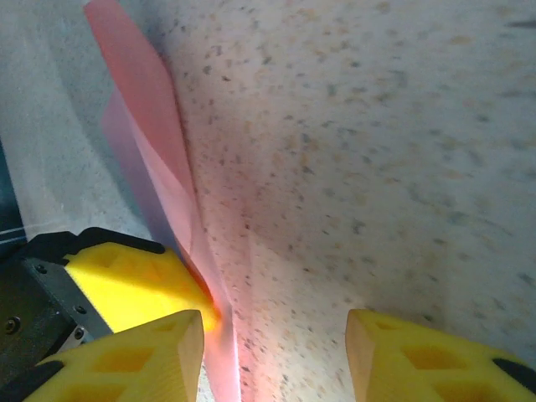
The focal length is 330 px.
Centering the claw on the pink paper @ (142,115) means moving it 5.7 cm to the left and 4.4 cm up.
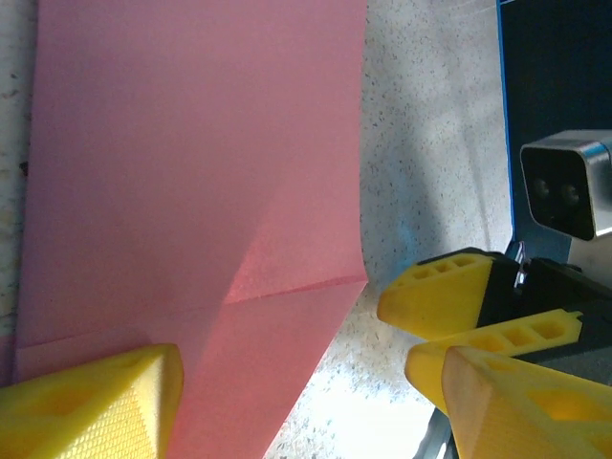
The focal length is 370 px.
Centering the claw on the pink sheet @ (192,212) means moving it 3.6 cm to the left and 2.6 cm up.
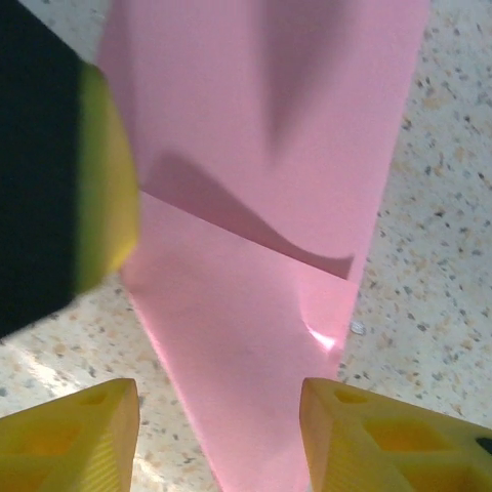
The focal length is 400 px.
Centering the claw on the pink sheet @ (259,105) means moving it 1.5 cm to the right and 5.5 cm up.
